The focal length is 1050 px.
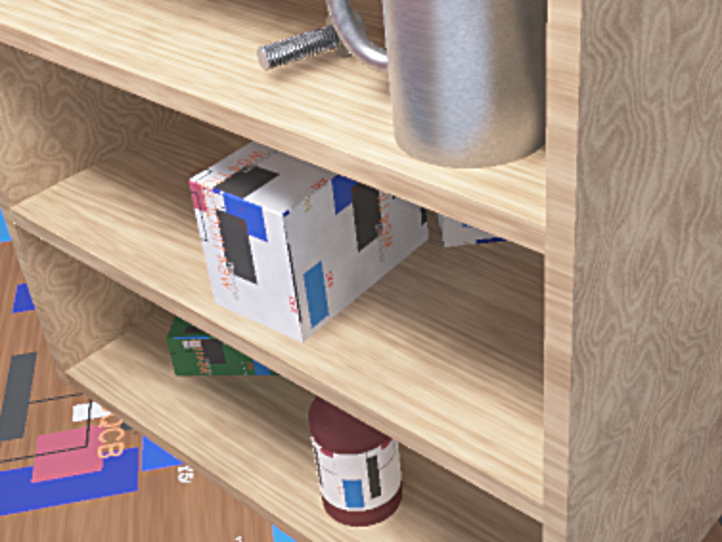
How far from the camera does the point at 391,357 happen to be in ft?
1.816

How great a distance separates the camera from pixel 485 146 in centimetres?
40.9

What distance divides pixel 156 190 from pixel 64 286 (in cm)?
11.6

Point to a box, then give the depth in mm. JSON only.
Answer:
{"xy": [297, 238], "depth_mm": 537}

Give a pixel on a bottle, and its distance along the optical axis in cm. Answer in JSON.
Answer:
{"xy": [355, 466], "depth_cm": 62.1}

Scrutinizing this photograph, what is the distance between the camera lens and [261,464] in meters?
0.704

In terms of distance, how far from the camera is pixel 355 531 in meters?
0.649

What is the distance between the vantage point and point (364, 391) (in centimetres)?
53.4

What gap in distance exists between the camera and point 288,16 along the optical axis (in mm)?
563

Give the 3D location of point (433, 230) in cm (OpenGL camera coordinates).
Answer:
(4.5, 2.5, -64.7)

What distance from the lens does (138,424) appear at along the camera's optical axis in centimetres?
75.1

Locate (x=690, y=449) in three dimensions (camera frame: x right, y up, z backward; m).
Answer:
(0.175, -0.095, -0.554)

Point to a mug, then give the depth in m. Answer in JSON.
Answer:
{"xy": [456, 18], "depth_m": 0.379}

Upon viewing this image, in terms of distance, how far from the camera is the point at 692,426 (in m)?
0.543
